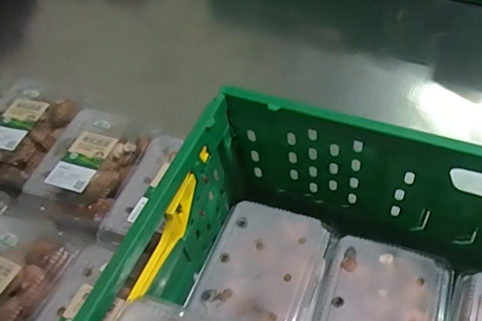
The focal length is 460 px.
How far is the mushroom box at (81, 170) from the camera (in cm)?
62.6
